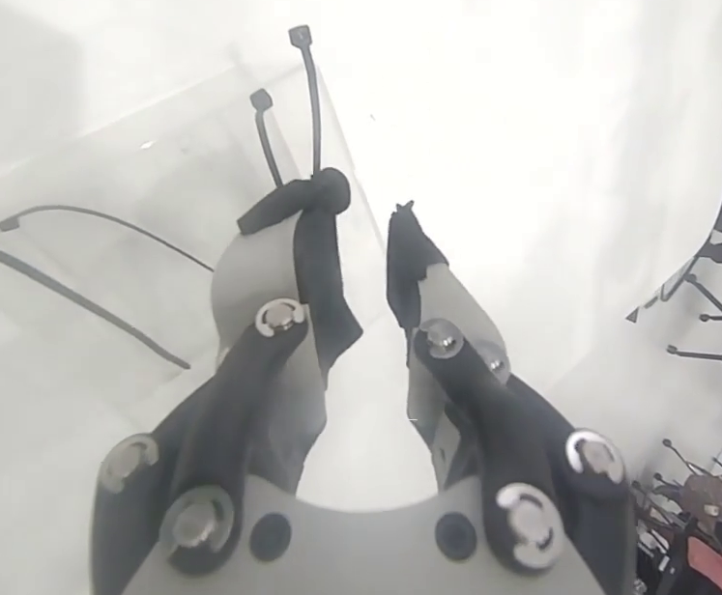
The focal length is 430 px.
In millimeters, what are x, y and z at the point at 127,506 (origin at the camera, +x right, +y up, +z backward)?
(-35, -30, -73)

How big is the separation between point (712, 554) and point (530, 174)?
3.962m

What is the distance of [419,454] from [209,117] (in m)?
0.244

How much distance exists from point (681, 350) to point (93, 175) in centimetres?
365.3

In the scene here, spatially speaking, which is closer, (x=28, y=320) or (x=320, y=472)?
(x=28, y=320)

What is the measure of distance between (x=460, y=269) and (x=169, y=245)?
16.0 cm

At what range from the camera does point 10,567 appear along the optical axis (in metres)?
0.172

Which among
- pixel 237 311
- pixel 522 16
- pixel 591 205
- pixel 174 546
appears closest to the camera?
pixel 174 546

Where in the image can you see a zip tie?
[316, 109]

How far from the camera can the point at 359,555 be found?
0.063 meters

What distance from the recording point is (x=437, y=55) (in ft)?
0.588

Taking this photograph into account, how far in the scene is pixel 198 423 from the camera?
0.079 m

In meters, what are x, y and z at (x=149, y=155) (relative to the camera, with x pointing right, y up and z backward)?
(-0.068, 0.047, -0.136)

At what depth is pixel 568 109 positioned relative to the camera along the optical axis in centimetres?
24.8

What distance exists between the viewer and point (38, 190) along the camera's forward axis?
0.125m

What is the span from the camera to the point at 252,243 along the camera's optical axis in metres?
0.115

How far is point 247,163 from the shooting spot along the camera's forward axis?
0.506 feet

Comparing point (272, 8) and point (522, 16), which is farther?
point (522, 16)
